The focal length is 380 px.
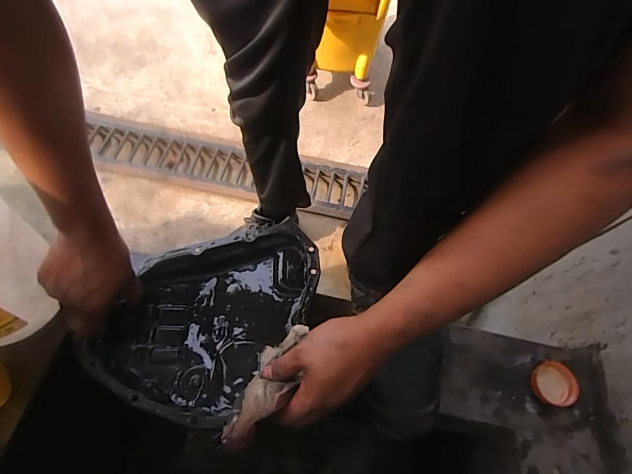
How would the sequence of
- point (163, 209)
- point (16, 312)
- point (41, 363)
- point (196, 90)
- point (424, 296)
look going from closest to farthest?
point (424, 296) → point (16, 312) → point (41, 363) → point (163, 209) → point (196, 90)

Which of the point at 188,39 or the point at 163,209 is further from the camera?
the point at 188,39

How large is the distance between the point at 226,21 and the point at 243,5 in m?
0.047

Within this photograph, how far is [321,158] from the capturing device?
1.329 m

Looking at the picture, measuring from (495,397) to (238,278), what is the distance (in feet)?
1.252

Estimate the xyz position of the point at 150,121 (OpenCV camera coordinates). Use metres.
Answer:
(-0.592, -0.413, 1.357)

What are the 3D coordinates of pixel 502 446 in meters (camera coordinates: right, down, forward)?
(0.243, 0.272, 0.493)

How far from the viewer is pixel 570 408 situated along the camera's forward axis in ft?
1.627

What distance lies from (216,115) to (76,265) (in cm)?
108.1

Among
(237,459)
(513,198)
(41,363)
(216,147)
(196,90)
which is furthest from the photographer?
(196,90)

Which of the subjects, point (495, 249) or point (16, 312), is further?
point (16, 312)

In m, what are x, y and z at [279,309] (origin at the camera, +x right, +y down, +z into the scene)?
(-0.050, 0.098, 0.514)

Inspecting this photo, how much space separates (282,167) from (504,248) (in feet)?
2.049

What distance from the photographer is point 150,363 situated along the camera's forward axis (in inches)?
18.93

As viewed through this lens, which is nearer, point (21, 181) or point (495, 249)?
point (495, 249)

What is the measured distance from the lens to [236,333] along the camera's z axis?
1.662 ft

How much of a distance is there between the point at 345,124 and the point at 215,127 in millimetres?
474

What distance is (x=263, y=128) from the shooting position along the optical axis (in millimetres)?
700

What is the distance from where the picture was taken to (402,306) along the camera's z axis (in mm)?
319

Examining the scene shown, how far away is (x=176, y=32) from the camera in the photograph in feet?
5.280

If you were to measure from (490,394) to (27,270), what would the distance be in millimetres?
583

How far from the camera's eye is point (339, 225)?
1181 millimetres

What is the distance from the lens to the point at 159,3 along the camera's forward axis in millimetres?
1705
